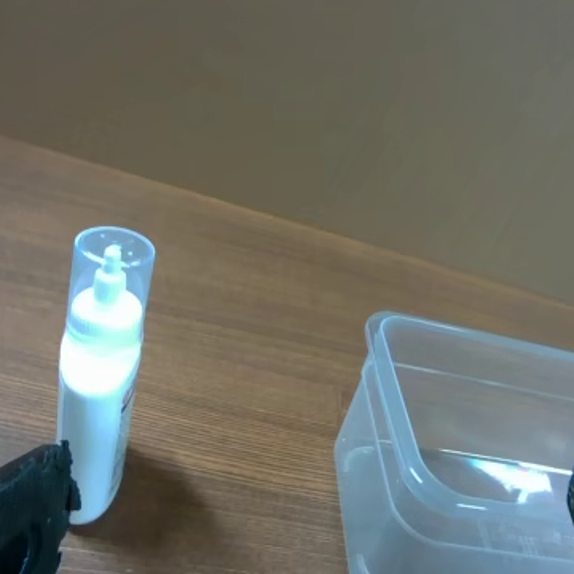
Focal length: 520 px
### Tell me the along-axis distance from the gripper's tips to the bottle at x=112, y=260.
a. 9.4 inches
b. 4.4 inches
b

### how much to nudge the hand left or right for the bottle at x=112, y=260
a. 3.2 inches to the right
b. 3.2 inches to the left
b

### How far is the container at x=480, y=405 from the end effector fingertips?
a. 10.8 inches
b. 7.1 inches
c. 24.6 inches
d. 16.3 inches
a

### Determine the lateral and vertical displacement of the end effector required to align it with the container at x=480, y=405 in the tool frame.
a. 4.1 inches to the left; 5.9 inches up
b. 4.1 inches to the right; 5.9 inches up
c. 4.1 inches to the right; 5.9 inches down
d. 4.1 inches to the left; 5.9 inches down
c

